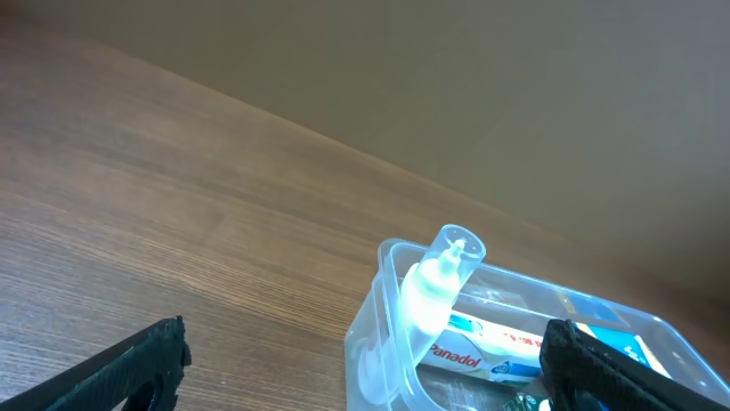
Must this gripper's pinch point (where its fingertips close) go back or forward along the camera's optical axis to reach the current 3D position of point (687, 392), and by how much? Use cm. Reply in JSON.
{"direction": "back", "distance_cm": 3.5}

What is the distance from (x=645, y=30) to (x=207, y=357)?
652 millimetres

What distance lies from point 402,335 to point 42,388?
16.4cm

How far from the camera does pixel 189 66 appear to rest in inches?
21.63

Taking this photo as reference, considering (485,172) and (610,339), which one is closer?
(610,339)

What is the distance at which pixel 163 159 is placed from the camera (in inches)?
15.35

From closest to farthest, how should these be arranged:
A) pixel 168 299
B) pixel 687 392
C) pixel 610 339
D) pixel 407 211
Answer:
pixel 687 392, pixel 168 299, pixel 610 339, pixel 407 211

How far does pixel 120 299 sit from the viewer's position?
0.25 metres

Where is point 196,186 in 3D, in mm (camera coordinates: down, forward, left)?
(-21, 377, 172)

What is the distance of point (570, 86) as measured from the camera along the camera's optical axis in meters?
0.55

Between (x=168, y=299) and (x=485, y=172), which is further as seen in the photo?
(x=485, y=172)

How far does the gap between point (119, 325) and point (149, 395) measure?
0.19 meters

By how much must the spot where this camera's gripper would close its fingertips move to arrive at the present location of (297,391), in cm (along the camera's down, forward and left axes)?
(9.2, 15.7, 4.6)

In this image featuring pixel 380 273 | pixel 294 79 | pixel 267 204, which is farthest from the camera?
pixel 294 79

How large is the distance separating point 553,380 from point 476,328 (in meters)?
0.22

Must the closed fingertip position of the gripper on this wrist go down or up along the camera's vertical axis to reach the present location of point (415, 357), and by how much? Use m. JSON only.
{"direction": "down", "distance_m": 0.060}

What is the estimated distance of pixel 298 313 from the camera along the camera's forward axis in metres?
0.30

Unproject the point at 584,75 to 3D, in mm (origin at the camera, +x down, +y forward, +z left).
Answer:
(-192, 540, -322)

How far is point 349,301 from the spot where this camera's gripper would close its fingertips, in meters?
0.25

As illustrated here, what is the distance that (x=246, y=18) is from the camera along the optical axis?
511 millimetres

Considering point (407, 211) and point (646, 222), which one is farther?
point (646, 222)

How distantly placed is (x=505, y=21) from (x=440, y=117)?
6.14 inches

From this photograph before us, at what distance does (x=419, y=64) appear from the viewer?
538 millimetres

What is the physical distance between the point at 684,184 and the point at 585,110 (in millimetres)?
249

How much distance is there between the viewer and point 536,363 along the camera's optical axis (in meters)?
0.31

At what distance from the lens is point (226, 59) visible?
542mm

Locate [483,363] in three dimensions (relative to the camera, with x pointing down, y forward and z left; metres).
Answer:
(0.129, 0.305, -0.097)
